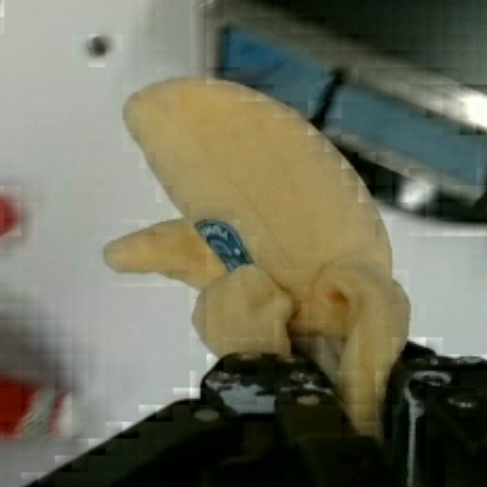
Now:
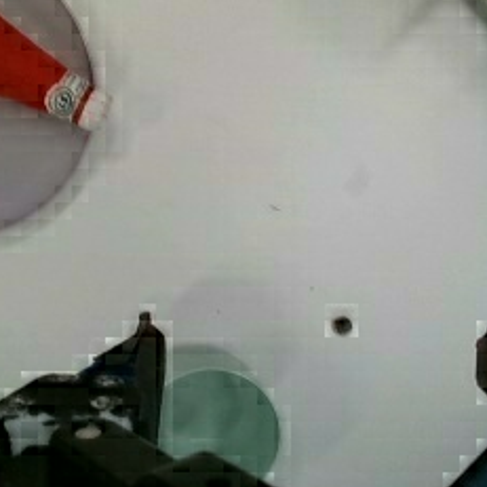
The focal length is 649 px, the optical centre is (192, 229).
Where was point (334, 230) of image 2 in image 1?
out of view
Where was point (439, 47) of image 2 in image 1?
out of view
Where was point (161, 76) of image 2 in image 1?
out of view
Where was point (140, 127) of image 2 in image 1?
out of view
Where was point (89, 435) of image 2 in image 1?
on the gripper
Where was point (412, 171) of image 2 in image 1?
out of view
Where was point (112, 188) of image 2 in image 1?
out of view
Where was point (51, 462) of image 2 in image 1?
on the gripper
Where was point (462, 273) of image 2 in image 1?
out of view
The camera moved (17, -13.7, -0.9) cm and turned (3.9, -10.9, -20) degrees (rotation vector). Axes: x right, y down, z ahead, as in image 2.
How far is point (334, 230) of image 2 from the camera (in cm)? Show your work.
Same point in image 1: out of view, so can't triangulate
Depth by eye ≈ 54.5 cm
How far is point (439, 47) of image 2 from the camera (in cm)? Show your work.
Same point in image 1: out of view, so can't triangulate
Depth by eye ≈ 53.6 cm
